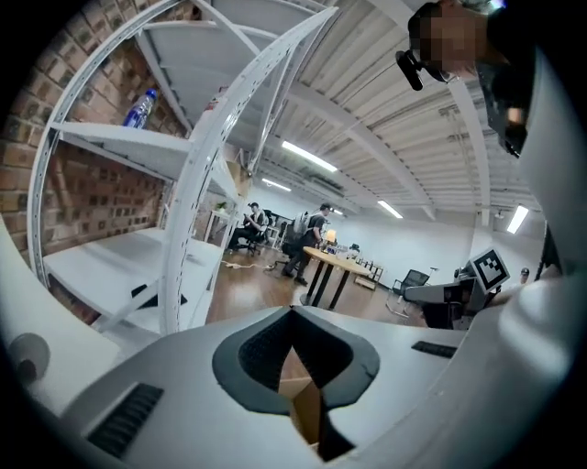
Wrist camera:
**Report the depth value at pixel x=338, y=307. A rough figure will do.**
Approx. 1.87m.

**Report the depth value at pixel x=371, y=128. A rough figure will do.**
Approx. 1.68m.

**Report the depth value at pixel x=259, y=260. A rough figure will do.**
Approx. 2.77m.

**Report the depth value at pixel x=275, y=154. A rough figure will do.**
Approx. 3.44m.

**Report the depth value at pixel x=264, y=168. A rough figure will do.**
Approx. 4.02m.

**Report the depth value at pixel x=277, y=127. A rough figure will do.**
Approx. 2.44m.

